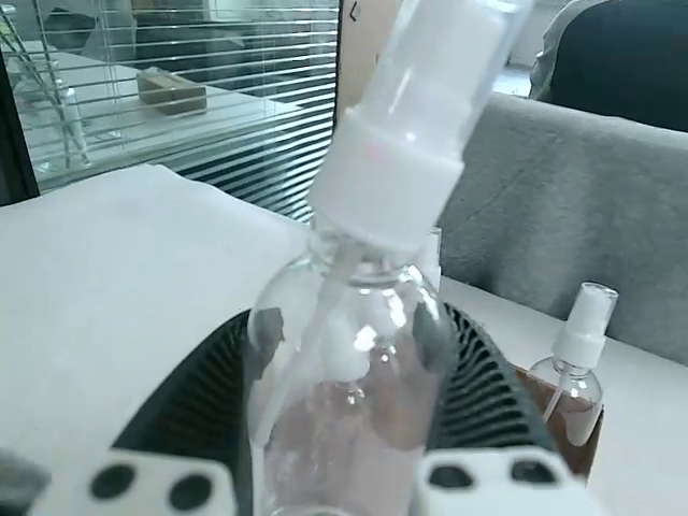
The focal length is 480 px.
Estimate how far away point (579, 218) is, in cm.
44.8
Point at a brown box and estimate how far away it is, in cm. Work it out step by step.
Position in the image: (168, 91)
Opposite edges: (138, 81), (205, 108)
Span in pixels = sqrt((205 - 138)**2 + (108 - 81)**2) = 72 px
Actual span ~ 14.2 cm
Distance from the camera = focal length * actual span / span in pixels = 480 * 14.2 / 72 = 94.7 cm
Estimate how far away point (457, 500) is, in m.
0.07
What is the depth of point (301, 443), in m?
0.10
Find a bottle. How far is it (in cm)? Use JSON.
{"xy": [564, 387], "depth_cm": 29.0}
